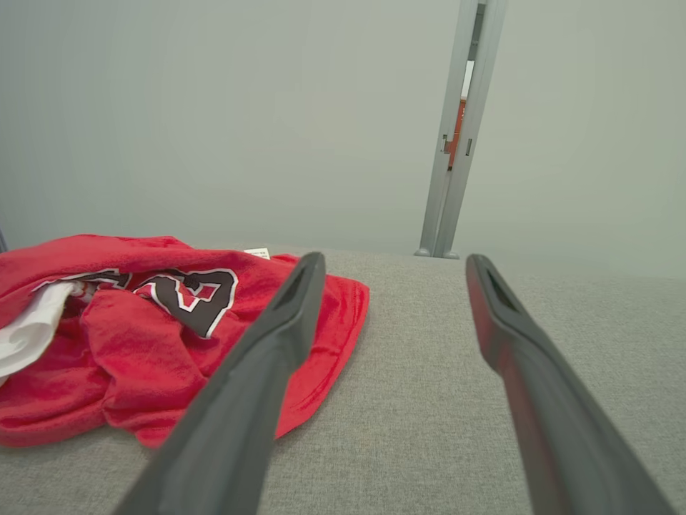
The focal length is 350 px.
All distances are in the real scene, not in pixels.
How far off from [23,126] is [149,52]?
325 mm

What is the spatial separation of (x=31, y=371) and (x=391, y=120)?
65.1 cm

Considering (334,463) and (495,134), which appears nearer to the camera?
(334,463)

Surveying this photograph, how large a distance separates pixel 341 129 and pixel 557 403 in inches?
28.04

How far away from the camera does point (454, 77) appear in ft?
2.132

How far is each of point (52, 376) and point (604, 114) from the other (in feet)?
3.019

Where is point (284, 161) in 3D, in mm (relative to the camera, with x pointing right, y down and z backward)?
(-122, -204, -748)

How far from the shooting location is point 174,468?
5.6 centimetres

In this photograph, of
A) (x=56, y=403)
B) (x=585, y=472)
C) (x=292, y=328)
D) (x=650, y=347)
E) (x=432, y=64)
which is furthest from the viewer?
(x=432, y=64)

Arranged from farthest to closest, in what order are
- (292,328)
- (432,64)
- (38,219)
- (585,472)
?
(38,219) → (432,64) → (292,328) → (585,472)

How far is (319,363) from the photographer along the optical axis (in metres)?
0.297

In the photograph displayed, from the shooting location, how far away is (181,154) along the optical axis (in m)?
0.754

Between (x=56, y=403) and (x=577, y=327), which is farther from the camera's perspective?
(x=577, y=327)

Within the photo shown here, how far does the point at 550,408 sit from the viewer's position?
0.061m

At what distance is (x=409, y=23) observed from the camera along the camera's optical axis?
61.4 cm

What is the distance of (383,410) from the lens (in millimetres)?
260

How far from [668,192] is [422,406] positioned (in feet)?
2.872

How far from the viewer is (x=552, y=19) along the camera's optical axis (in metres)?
0.589

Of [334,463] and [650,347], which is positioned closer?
[334,463]

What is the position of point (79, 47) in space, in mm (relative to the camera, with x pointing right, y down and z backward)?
(-494, -394, -670)

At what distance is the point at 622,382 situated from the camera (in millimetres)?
286

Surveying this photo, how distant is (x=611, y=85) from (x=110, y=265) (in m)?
0.871

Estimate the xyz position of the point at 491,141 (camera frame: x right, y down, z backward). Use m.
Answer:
(0.314, -0.245, -0.699)
